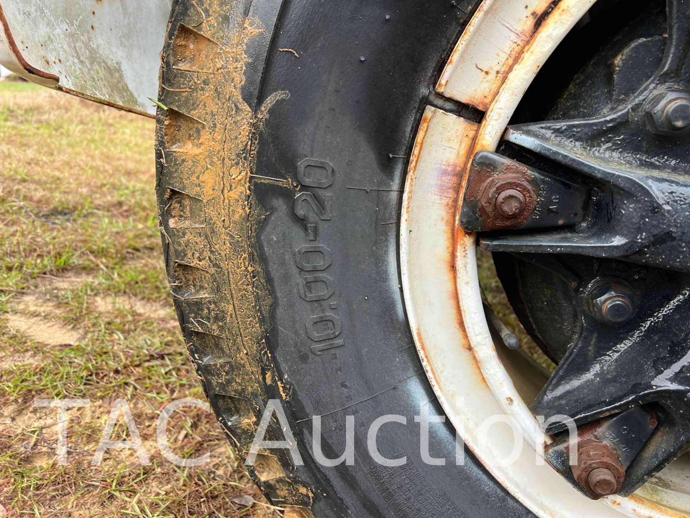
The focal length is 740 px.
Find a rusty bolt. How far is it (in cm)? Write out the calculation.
Position in the image: (597, 468)
Opposite edges: (578, 433), (610, 494)
Size in the image = √((610 − 578)² + (494 − 433)²) = 69 px
Actual size ≈ 5.6 cm
Distance = focal length × actual size / size in the image = 740 × 5.6 / 69 = 60.1 cm
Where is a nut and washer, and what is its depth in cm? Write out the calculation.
Position in the image: (611, 300)
Opposite edges: (588, 287), (634, 315)
Size in the image = √((634 − 588)² + (315 − 287)²) = 54 px
Actual size ≈ 4.3 cm
Distance = focal length × actual size / size in the image = 740 × 4.3 / 54 = 58.9 cm
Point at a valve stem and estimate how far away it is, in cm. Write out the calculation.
Position in the image: (501, 328)
Opposite edges: (482, 302), (516, 348)
Size in the image = √((516 − 482)² + (348 − 302)²) = 57 px
Actual size ≈ 4.9 cm
Distance = focal length × actual size / size in the image = 740 × 4.9 / 57 = 63.6 cm
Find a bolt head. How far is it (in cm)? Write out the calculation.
Position in the image: (508, 197)
Opposite edges: (479, 195), (536, 199)
Size in the image = √((536 − 479)² + (199 − 195)²) = 57 px
Actual size ≈ 4.3 cm
Distance = focal length × actual size / size in the image = 740 × 4.3 / 57 = 55.8 cm
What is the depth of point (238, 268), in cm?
59.7
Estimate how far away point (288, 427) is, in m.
0.621
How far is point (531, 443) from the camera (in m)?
0.631
